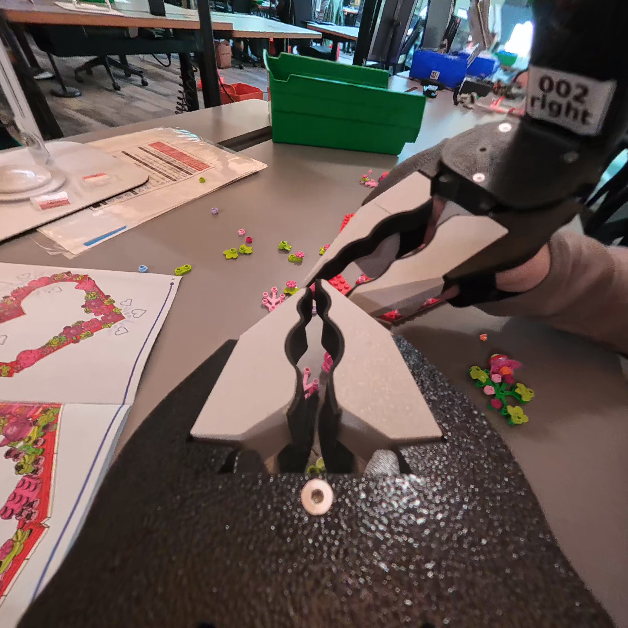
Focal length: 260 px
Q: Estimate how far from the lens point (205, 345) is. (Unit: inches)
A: 8.3 inches
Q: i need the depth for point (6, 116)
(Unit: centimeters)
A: 122.0 centimeters
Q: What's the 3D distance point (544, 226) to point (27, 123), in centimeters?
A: 52.6 centimeters
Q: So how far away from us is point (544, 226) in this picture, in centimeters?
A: 12.7 centimeters
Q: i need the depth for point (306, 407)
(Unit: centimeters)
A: 19.0 centimeters
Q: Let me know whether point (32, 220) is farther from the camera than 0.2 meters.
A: Yes
